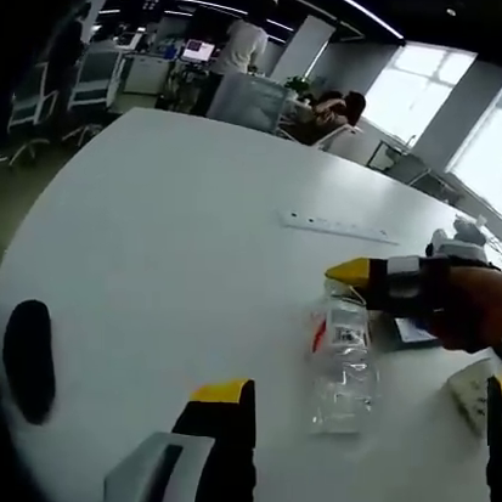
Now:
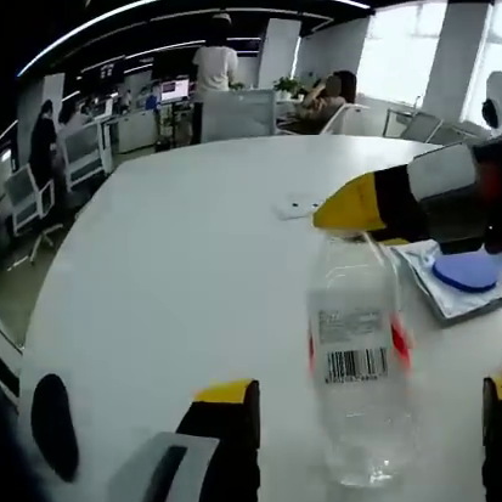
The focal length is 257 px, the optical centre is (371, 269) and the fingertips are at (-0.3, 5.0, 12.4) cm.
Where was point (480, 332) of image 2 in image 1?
[424, 359]
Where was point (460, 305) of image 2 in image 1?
[413, 335]
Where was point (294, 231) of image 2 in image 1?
[292, 240]
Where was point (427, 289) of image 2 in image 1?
[392, 318]
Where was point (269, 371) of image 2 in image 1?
[261, 356]
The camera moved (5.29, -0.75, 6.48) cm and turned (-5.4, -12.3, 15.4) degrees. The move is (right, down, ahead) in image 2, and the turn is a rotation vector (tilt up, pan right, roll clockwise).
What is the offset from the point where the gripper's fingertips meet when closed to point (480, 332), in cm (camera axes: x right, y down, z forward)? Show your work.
Match in image 1: (424, 359)
Lens distortion: too large to triangulate
Depth by eye ≈ 25.6 cm
Right of the camera ≈ 11.9 cm
Down from the camera ≈ 6.9 cm
Offset = (right, down, depth) − fingertips = (11.9, 6.9, 25.6) − (-0.3, 5.0, 12.4) = (12.2, 1.9, 13.2) cm
Is that point where the fingertips would close? no
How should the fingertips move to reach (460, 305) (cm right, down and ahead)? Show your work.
Match in image 1: (413, 335)
Lens distortion: too large to triangulate
Depth by eye ≈ 27.3 cm
Right of the camera ≈ 9.9 cm
Down from the camera ≈ 4.1 cm
Offset = (right, down, depth) − fingertips = (9.9, 4.1, 27.3) − (-0.3, 5.0, 12.4) = (10.2, -0.9, 14.9) cm
Is that point where the fingertips would close? no
